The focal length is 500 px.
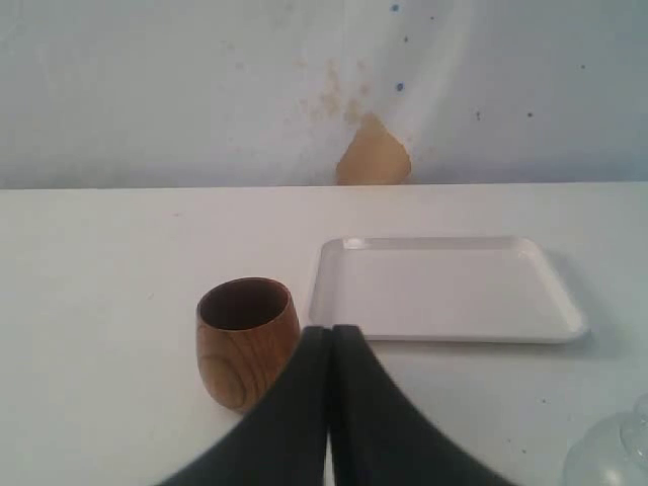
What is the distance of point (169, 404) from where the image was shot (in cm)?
37.4

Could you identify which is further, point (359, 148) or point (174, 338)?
point (359, 148)

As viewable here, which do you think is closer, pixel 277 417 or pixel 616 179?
pixel 277 417

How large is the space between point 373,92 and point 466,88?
0.130 metres

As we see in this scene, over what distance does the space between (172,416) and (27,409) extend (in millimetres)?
113

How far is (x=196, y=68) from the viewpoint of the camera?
2.357 feet

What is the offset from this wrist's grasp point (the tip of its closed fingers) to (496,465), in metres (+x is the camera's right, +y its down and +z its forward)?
(0.107, 0.120, 0.194)

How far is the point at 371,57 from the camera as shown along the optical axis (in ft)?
2.278

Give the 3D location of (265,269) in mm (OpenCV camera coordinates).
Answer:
(-61, 53, 538)

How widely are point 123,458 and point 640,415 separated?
0.344 m

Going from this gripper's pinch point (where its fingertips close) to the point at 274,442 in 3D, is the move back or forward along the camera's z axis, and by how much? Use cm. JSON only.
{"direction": "back", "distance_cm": 5.0}

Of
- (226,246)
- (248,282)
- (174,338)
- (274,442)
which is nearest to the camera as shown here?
(274,442)

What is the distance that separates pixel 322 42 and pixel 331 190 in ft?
0.680

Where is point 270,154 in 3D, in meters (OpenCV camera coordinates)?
(-0.080, -0.103, 0.770)

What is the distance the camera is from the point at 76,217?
688 mm

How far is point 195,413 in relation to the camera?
365 mm

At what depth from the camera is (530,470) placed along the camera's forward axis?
0.309 m

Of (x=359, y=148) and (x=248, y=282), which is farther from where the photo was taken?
(x=359, y=148)

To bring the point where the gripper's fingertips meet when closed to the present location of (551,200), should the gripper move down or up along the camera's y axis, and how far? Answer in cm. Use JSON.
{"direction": "up", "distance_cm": 5.8}

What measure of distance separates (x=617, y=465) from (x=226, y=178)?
2.079ft

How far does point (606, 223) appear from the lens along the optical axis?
1.948 feet

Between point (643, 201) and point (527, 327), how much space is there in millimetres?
342

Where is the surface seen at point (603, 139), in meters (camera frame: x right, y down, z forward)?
(0.403, -0.117, 0.721)

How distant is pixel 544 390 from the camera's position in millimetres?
366

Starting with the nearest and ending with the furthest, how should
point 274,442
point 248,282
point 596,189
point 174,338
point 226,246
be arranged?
point 274,442 < point 248,282 < point 174,338 < point 226,246 < point 596,189

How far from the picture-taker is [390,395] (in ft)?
0.276

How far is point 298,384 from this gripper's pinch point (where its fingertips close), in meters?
0.033
